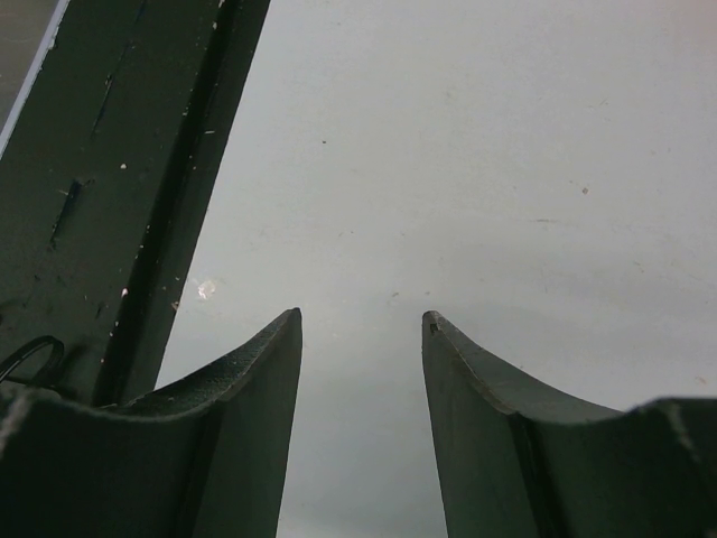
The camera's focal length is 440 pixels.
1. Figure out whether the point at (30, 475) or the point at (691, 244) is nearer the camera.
the point at (30, 475)
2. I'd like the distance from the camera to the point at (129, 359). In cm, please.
approx. 28 cm
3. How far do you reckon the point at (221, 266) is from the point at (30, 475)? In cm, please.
approx. 26 cm
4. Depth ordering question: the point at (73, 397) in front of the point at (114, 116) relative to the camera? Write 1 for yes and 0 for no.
1
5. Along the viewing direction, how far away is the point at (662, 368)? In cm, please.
approx. 26 cm
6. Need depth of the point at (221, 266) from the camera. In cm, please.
approx. 29 cm
